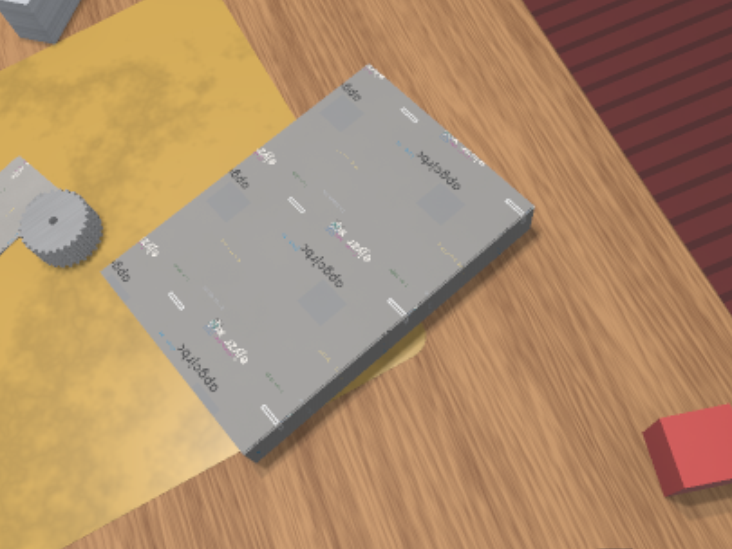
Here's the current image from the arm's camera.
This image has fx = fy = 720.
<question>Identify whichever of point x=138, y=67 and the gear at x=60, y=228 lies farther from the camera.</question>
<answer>Point x=138, y=67.</answer>
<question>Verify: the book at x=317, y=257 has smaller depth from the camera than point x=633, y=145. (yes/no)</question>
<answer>Yes.</answer>
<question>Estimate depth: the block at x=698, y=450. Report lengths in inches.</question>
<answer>~14.1 inches.</answer>
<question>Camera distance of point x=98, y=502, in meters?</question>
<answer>~0.414 meters.</answer>
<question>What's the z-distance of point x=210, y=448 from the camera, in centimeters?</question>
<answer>~42.1 centimeters.</answer>
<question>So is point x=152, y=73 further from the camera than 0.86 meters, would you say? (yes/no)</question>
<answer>No.</answer>
